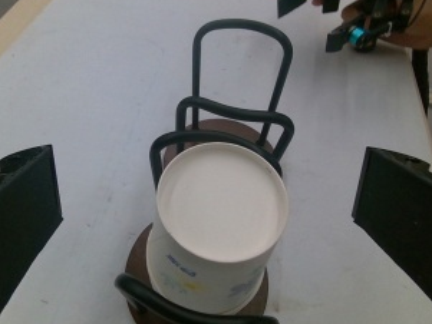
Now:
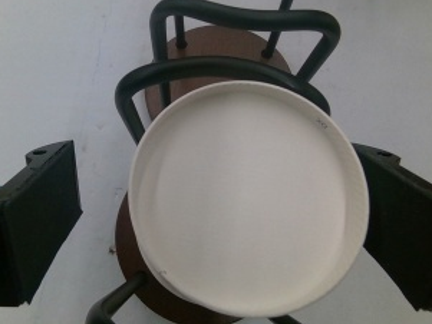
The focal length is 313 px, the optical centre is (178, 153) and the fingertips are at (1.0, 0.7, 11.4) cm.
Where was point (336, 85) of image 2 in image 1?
[314, 172]
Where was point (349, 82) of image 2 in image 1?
[324, 171]
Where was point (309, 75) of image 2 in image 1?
[279, 155]
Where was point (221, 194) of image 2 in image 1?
[208, 206]
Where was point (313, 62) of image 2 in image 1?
[281, 146]
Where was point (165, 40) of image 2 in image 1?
[184, 124]
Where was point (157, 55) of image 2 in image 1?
[177, 129]
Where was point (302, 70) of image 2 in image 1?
[275, 151]
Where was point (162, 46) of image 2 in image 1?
[182, 126]
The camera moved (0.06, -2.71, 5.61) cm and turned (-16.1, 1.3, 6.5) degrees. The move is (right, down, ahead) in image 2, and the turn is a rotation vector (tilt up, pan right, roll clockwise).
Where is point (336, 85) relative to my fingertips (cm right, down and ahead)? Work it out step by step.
Same point in image 1: (314, 172)
Lens distortion: small
Corrected for the turn = (314, 172) rotated by (16.1, -1.3, -6.5) degrees = (306, 68)
Disparity in x = 306 − 336 = -30 px
Pixels from centre = 306 − 178 = 128 px
Depth = (focal length × move right − pixels from centre × move ahead) ÷ disparity = (313 × 0.06 − 128 × 5.61) ÷ (-30) = (18.78 − 718.08) ÷ (-30) = -699.3 ÷ (-30) = 23.3 cm
Right of the camera = (x − centre x) × depth ÷ focal length = (336 − 178) × 23.3 ÷ 313 = 11.8 cm
Down from the camera = (y − centre y) × depth ÷ focal length = (85 − 153) × 23.3 ÷ 313 = -5.1 cm
Offset = (right, down, depth) − fingertips = (11.8, -5.1, 23.3) − (1.0, 0.7, 11.4) = (10.8, -5.8, 11.9) cm
Between the fingers? no
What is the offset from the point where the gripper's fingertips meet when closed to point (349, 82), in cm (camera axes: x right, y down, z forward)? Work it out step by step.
Same point in image 1: (324, 171)
Lens distortion: small
Corrected for the turn = (324, 171) rotated by (16.1, -1.3, -6.5) degrees = (316, 65)
Disparity in x = 316 − 349 = -33 px
Pixels from centre = 316 − 178 = 138 px
Depth = (focal length × move right − pixels from centre × move ahead) ÷ disparity = (313 × 0.06 − 138 × 5.61) ÷ (-33) = (18.78 − 774.18) ÷ (-33) = -755.4 ÷ (-33) = 22.9 cm
Right of the camera = (x − centre x) × depth ÷ focal length = (349 − 178) × 22.9 ÷ 313 = 12.5 cm
Down from the camera = (y − centre y) × depth ÷ focal length = (82 − 153) × 22.9 ÷ 313 = -5.2 cm
Offset = (right, down, depth) − fingertips = (12.5, -5.2, 22.9) − (1.0, 0.7, 11.4) = (11.5, -5.9, 11.5) cm
Between the fingers? no
